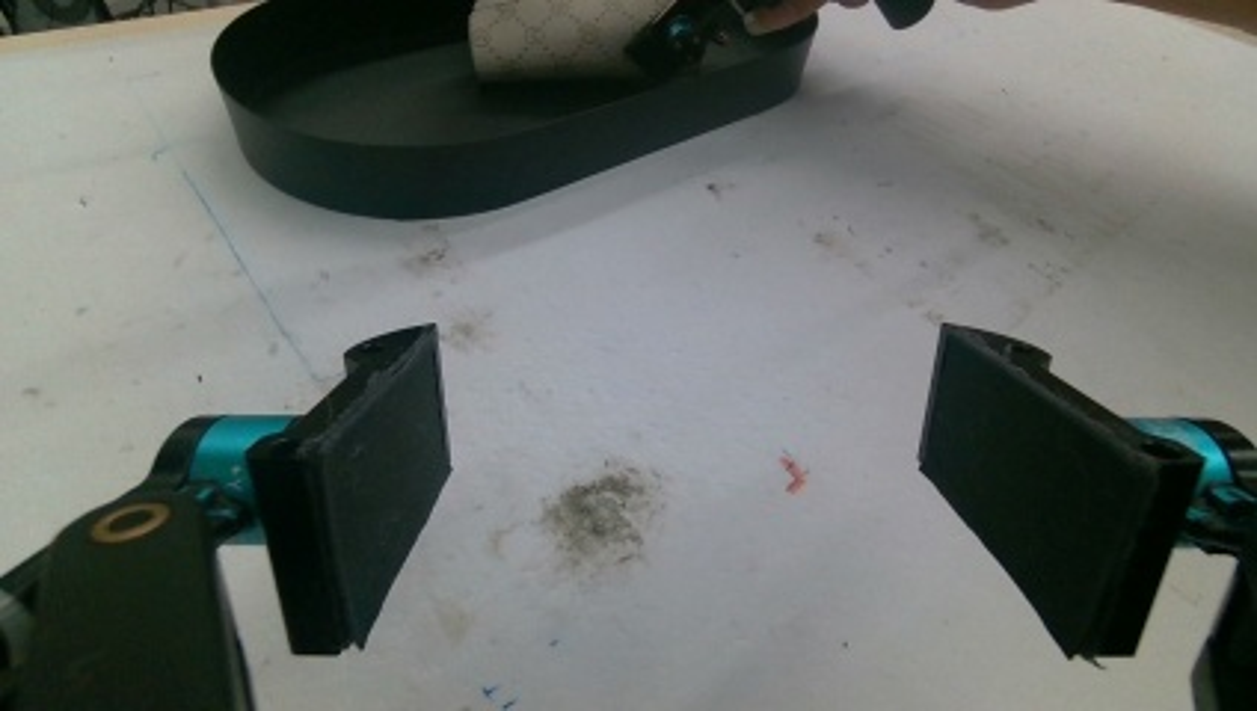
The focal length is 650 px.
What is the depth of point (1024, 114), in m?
0.351
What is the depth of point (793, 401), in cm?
19.5
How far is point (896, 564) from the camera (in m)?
0.163
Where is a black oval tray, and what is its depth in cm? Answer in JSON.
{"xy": [386, 164], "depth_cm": 21.8}
